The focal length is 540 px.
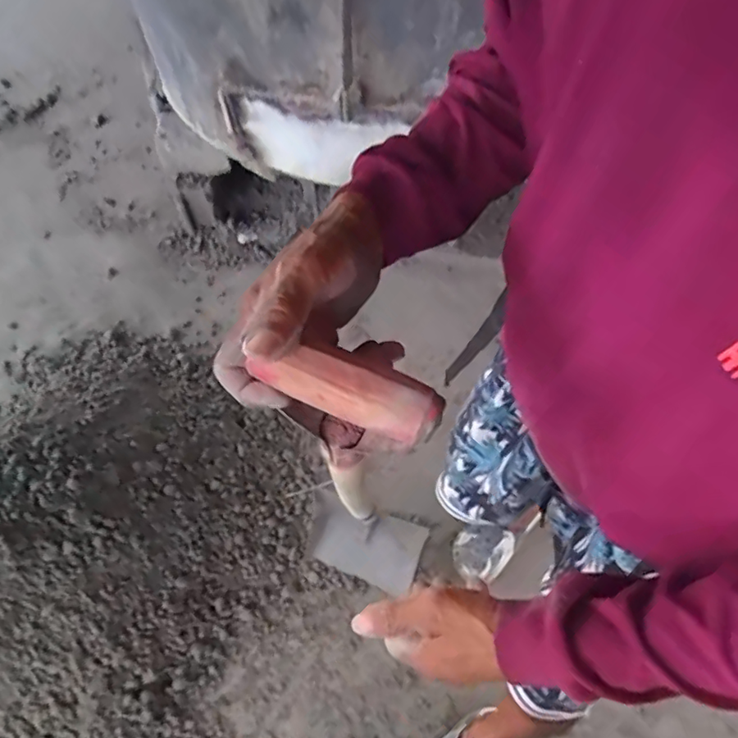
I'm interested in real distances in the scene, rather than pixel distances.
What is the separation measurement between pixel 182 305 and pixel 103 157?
0.88 meters

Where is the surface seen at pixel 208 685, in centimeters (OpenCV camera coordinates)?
(-34.1, 67.4, 110.3)

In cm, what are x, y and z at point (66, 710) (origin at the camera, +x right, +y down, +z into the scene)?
(-61.5, 69.5, 104.0)

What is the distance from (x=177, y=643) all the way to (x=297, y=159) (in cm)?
102.7

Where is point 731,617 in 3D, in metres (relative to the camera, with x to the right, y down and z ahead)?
(0.196, 0.135, 0.296)

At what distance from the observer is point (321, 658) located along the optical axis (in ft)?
3.67

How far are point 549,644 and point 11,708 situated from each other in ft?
3.98

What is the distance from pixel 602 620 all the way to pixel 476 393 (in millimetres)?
360

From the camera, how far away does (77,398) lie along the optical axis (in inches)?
51.05

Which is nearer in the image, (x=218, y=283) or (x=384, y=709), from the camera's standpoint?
(x=384, y=709)

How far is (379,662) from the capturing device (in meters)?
1.12

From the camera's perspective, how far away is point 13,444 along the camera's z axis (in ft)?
3.53

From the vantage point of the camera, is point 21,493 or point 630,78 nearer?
point 630,78

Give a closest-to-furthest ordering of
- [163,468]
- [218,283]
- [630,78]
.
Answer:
[630,78] → [163,468] → [218,283]

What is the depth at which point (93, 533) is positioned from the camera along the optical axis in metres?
1.07

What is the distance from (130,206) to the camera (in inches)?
76.84

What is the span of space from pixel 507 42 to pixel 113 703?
1.27m

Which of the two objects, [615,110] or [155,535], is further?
[155,535]

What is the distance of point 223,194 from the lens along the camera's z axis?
173.1cm

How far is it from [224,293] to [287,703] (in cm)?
119.2

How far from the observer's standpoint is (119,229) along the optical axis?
6.159 feet

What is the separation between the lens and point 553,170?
0.29 metres

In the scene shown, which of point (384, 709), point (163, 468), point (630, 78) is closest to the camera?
point (630, 78)
